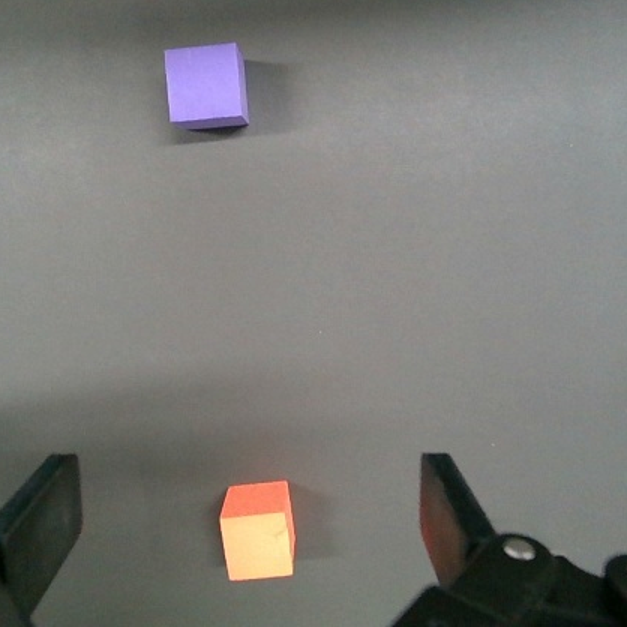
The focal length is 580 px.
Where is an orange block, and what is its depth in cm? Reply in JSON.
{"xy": [255, 528], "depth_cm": 52.7}
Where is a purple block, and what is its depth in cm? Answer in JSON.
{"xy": [206, 84], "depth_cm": 48.3}
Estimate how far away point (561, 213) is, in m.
0.53
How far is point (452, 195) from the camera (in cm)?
53.8
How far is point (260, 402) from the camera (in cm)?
57.2
